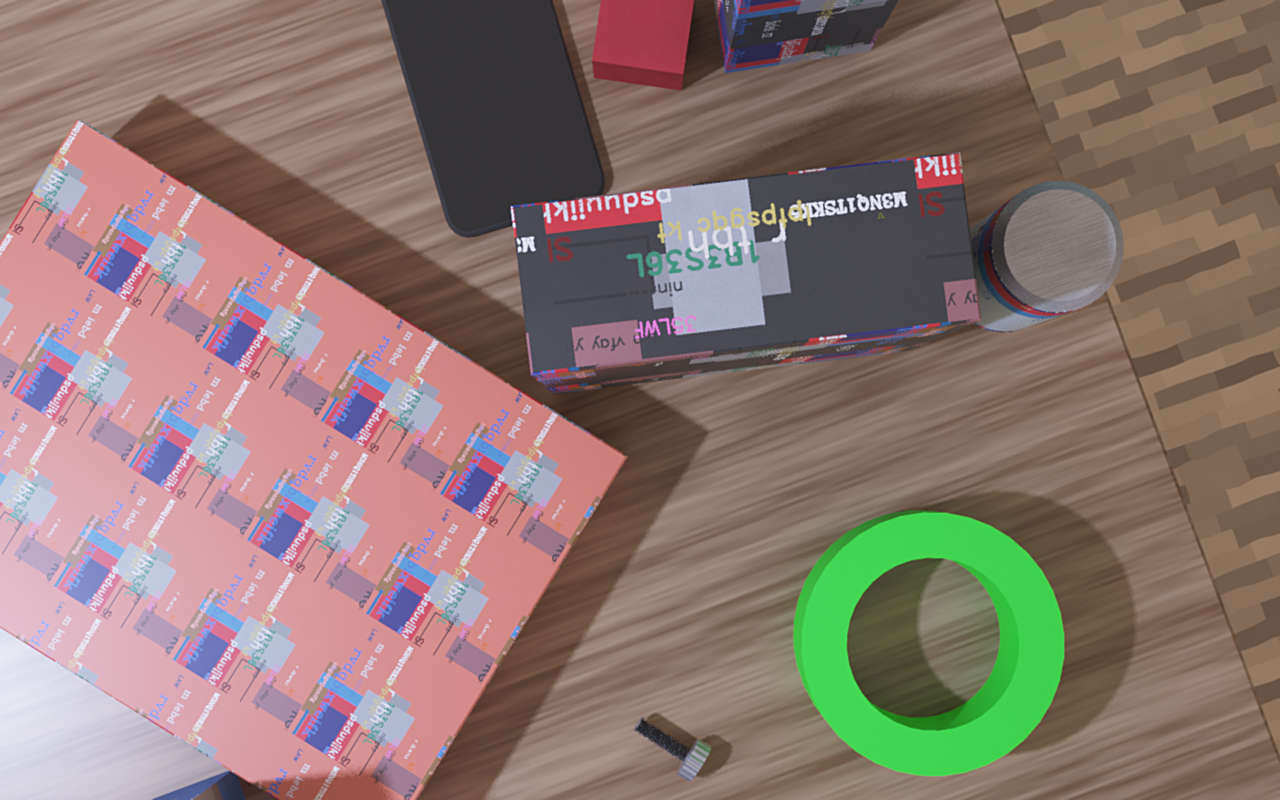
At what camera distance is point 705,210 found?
767 millimetres

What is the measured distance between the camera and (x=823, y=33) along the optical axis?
0.910m

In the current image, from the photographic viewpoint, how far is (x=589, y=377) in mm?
843

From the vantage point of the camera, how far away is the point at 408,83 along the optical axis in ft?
3.154

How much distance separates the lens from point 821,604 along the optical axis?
0.914 metres

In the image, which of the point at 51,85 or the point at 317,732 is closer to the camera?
the point at 317,732

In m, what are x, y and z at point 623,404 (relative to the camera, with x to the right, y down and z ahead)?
(-0.008, 0.002, 0.965)

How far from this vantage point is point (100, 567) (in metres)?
0.906

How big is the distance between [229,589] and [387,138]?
222 mm

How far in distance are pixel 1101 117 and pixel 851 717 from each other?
111.5cm

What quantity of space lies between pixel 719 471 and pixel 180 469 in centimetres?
24.4

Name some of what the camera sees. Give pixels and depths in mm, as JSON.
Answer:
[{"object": "can", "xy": [1044, 255], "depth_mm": 832}, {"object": "box", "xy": [745, 273], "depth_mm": 766}]

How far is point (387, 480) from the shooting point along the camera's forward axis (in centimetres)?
90.7

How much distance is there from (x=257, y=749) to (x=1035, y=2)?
1.243 m

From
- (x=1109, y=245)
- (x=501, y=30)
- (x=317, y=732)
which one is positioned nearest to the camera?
(x=1109, y=245)

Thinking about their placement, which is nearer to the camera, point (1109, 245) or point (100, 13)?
point (1109, 245)

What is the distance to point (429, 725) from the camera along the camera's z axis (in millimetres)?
904

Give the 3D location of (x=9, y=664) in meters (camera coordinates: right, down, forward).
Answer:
(-0.291, 0.122, 0.960)
